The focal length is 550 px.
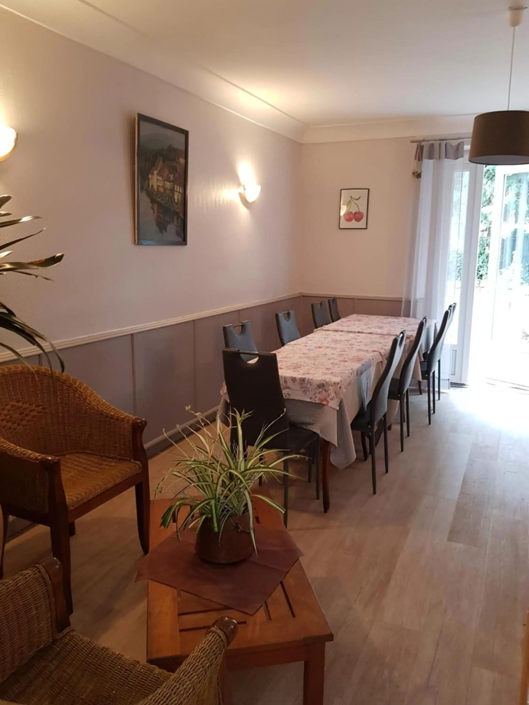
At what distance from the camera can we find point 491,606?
7.39 feet

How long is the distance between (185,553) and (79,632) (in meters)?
0.66

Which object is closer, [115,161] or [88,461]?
[88,461]

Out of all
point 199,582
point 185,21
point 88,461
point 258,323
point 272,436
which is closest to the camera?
point 199,582

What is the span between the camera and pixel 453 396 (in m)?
5.32

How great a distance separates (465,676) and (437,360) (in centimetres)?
318

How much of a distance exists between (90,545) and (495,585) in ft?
6.10

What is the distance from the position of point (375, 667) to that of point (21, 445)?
1.75 m

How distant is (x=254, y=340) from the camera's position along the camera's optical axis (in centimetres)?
500

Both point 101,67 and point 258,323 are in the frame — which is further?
point 258,323

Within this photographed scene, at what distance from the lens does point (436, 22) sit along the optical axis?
297 cm

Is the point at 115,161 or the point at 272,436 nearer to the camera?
the point at 272,436

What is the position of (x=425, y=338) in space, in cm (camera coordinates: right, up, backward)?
(140, 12, -482)

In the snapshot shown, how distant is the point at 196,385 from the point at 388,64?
2636 millimetres

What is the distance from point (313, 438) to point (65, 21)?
8.07 feet

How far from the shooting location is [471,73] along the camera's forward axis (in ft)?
12.6

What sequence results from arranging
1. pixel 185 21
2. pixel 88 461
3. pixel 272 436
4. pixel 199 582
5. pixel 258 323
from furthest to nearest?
pixel 258 323, pixel 185 21, pixel 88 461, pixel 272 436, pixel 199 582

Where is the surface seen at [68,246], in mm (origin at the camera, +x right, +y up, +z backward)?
(-1051, 568, -2963)

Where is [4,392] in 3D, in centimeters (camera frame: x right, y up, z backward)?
(-116, -18, -247)

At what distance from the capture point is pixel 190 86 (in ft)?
12.6

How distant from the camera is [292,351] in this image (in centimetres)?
360

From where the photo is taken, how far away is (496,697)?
180 centimetres

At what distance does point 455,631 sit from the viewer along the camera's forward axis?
6.89 ft
